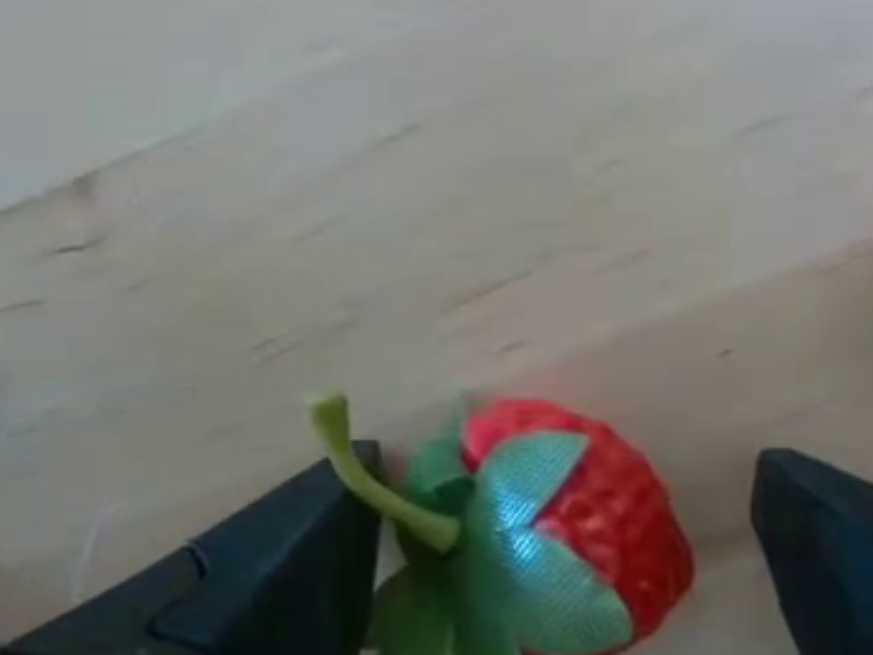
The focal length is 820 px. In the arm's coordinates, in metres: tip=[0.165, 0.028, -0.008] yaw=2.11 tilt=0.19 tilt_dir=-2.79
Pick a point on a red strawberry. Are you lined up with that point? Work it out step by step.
Red strawberry: at (555, 555)
Spot straight below the gripper: (573, 479)
Offset right in the image: about -0.005 m
Offset up in the image: about 0.001 m
Image right, in the arm's axes = (cos(yaw), sin(yaw)) = (cos(2.11), sin(2.11)) = (-0.513, 0.858)
Image up, in the arm's axes = (-sin(yaw), cos(yaw)) = (-0.858, -0.513)
Move = offset right * image right + offset up * image up = -0.005 * (-0.513, 0.858) + 0.001 * (-0.858, -0.513) = (0.002, -0.005) m
New position = tip + move = (0.165, 0.028) + (0.002, -0.005) = (0.167, 0.023) m
Length of the move = sqrt(0.002^2 + (-0.005)^2) = 0.005 m
Lined up (within 0.02 m)? 0.005 < 0.02, so yes
